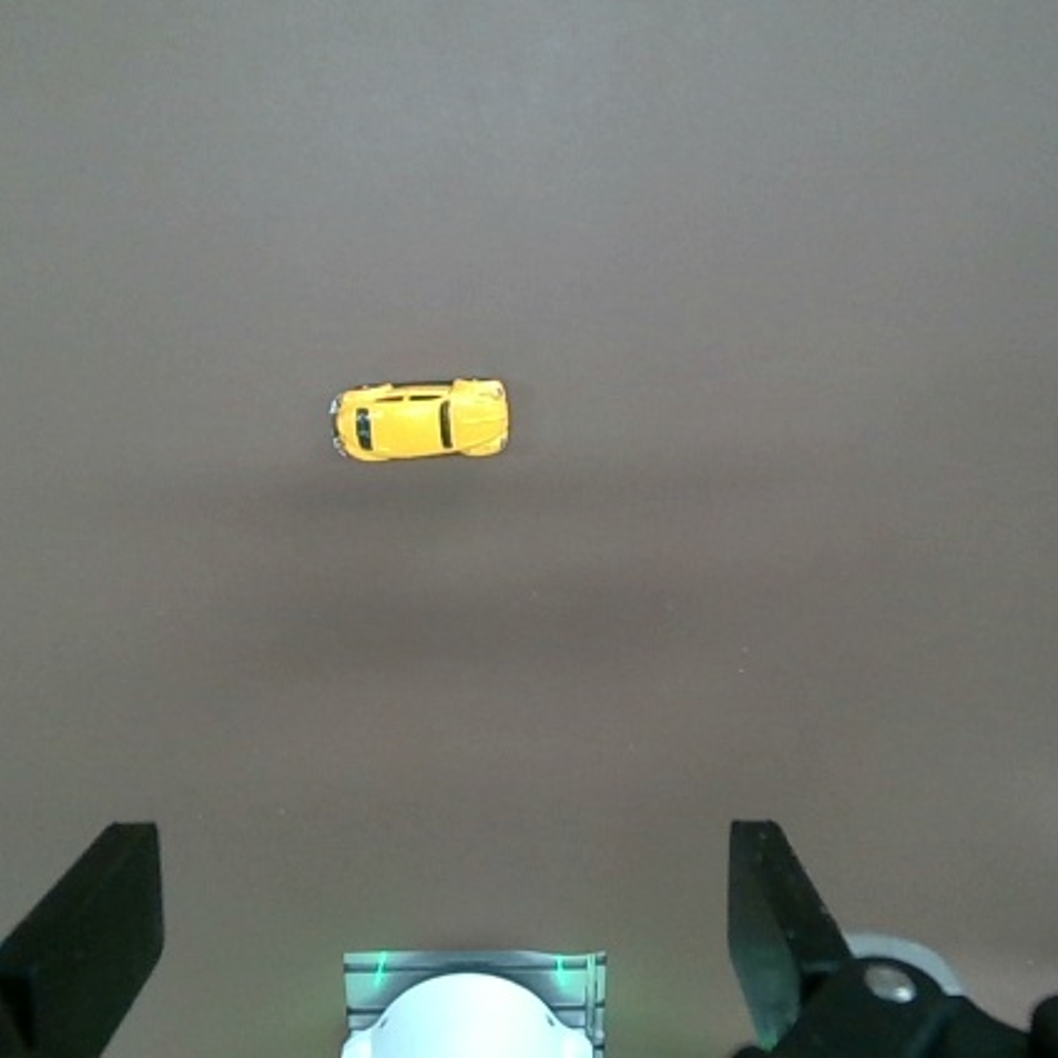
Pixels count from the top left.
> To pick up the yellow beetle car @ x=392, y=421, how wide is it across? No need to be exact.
The yellow beetle car @ x=392, y=421 is approximately 4 centimeters in width.
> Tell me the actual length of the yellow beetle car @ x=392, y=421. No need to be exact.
Along its longest axis, the yellow beetle car @ x=392, y=421 measures 11 centimeters.
